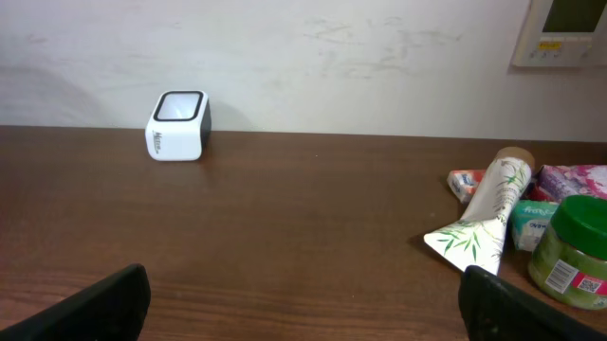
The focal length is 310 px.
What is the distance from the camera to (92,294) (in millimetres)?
73

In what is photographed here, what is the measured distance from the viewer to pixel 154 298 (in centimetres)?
28.8

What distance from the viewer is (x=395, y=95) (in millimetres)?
592

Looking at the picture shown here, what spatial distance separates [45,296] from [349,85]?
0.531 metres

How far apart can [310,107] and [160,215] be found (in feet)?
1.141

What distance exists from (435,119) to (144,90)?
1.923ft

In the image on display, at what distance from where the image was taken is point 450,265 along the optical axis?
0.326 meters

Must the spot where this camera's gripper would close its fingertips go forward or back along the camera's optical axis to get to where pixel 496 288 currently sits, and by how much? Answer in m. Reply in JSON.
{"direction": "back", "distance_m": 0.018}

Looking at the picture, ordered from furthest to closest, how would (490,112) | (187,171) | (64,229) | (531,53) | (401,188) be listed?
(490,112) > (531,53) > (187,171) > (401,188) > (64,229)

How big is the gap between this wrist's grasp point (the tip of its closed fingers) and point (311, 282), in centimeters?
22.6

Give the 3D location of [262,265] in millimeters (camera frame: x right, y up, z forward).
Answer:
(-41, -101, 325)

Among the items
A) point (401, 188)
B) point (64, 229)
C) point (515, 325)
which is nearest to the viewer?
point (515, 325)

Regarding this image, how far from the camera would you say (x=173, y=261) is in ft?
1.076

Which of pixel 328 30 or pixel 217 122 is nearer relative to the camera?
pixel 328 30

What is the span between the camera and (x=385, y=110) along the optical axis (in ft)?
1.992

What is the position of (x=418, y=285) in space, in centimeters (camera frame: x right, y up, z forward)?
(11.7, -11.5, 30.4)

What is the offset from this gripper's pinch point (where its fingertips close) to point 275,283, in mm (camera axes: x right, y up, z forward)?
(-25, -78, 210)

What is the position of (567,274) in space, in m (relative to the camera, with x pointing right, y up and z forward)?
(0.235, -0.092, 0.269)

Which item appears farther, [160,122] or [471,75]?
[471,75]

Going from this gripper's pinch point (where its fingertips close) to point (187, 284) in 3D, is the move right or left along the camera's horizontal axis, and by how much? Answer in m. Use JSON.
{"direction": "left", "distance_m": 0.112}

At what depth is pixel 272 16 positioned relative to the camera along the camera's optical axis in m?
0.539

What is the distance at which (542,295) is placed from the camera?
29.1cm

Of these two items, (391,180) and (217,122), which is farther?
(217,122)

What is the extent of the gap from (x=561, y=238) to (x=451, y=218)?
0.431 ft

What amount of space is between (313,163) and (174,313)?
0.314 metres

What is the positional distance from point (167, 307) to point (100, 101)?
531 millimetres

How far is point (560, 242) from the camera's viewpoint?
0.269 m
